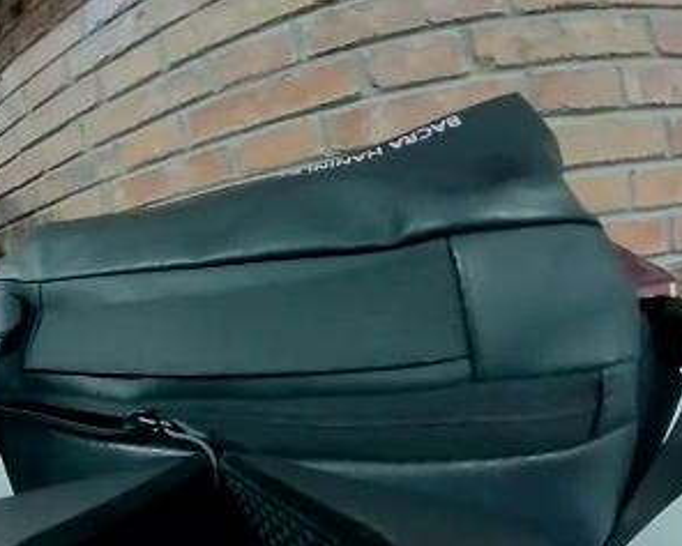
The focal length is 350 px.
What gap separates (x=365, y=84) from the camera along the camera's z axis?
379 millimetres

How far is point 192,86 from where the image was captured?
1.264 ft

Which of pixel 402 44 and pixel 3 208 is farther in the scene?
pixel 3 208

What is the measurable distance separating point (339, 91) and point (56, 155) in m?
0.46

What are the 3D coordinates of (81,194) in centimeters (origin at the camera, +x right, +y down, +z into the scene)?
(-40.3, -13.4, 44.3)

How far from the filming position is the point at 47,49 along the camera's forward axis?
1.180ft

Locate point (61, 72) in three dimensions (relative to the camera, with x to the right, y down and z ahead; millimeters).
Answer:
(-401, -324, 374)

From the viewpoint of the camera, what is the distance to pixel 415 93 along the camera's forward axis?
38.0 centimetres

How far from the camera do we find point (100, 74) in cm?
37.8

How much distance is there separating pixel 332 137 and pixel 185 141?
193 mm

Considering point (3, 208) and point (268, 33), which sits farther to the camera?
point (3, 208)

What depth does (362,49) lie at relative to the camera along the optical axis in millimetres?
366

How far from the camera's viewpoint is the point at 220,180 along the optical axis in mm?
428

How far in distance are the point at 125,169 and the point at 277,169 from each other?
0.760 ft

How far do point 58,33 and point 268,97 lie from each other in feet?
1.19

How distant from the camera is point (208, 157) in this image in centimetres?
41.9

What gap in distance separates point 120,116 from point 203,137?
0.453 ft

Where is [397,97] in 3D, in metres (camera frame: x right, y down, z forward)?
(0.070, -0.194, 0.383)

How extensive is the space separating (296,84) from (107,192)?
12.74 inches

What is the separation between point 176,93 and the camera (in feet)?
1.28
